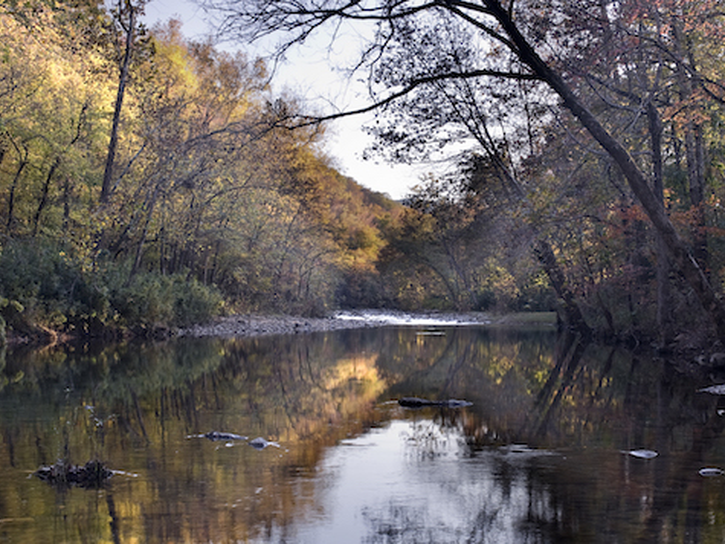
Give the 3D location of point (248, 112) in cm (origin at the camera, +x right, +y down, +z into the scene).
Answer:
(-532, -742, 3583)

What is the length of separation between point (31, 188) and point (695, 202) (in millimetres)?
22954

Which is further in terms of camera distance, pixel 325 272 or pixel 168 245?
pixel 325 272

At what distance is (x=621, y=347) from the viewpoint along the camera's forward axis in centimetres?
2178

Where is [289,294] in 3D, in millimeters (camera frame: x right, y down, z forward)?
(-3855, 1168, 40567)

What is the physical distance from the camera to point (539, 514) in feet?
16.2

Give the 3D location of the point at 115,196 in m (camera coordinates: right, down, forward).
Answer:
(-7.93, -2.43, 24.87)

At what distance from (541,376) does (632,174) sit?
412 centimetres

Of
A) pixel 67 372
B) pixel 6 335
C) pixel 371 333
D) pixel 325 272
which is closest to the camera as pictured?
pixel 67 372

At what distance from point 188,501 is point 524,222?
14562 millimetres

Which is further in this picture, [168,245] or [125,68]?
[168,245]

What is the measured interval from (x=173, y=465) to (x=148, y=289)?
18.9 metres

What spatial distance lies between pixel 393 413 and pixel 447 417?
74 centimetres

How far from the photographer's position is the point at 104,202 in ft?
74.7

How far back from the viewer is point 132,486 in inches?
220

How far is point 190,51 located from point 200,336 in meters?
16.3

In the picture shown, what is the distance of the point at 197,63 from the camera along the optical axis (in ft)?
118

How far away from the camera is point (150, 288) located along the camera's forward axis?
24548 mm

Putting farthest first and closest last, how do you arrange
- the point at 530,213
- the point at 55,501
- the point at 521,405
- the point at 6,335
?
the point at 6,335
the point at 530,213
the point at 521,405
the point at 55,501

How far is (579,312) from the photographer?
2921cm

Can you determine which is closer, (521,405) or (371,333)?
(521,405)

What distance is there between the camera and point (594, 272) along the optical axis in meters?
23.4

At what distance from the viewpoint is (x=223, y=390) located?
11.7 metres
